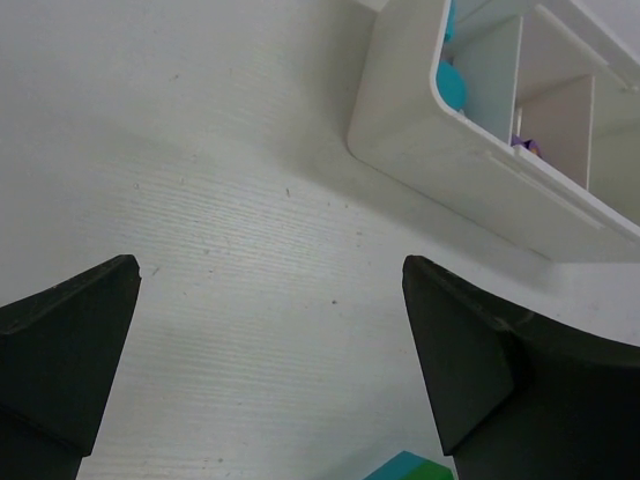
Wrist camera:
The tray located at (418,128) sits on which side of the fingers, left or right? right
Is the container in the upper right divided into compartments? Yes, thin walls split its inside into separate compartments.
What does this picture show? Two dark gripper fingers reach over a pale, speckled surface, with a whitish divided container at the upper right and part of a blue and green object at the bottom edge.
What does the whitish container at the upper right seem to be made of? Hard plastic
